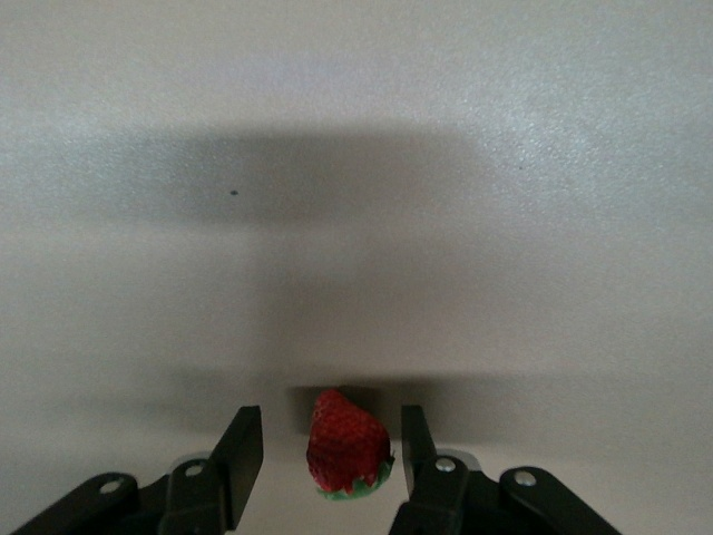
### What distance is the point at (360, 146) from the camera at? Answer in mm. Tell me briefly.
Seen from the camera, the point at (360, 146) lies at a depth of 140 mm.

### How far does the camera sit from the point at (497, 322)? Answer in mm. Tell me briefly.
Measured from the camera, the point at (497, 322) is 149 mm away.

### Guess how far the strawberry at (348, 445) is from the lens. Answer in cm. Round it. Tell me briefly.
The strawberry at (348, 445) appears at a camera distance of 15 cm.

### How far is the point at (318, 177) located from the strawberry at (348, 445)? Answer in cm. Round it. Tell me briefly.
Measured point to point, the point at (318, 177) and the strawberry at (348, 445) are 9 cm apart.

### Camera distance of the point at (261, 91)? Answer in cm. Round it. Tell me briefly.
From the lens, the point at (261, 91) is about 14 cm away.

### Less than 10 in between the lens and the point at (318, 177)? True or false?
True

